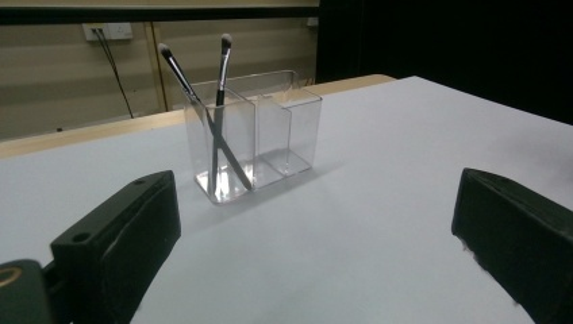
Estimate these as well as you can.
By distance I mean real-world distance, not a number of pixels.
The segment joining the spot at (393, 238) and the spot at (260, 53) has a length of 159.6 centimetres.
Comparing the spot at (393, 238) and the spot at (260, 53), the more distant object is the spot at (260, 53).
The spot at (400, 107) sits 52.7 centimetres from the camera.
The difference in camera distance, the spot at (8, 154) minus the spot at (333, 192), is 5.7 centimetres.
